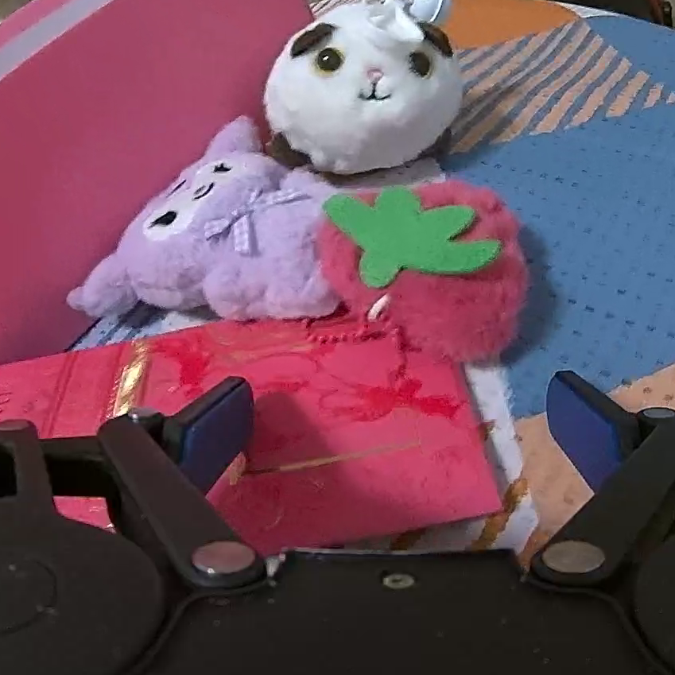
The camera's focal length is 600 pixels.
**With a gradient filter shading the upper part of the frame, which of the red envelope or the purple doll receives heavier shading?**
The purple doll

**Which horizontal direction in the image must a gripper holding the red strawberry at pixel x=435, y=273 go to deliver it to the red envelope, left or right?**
Left

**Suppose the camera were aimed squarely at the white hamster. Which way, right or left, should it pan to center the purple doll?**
Left

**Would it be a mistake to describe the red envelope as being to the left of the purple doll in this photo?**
Yes

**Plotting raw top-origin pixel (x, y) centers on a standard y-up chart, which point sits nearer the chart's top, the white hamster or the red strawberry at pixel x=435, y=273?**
The red strawberry

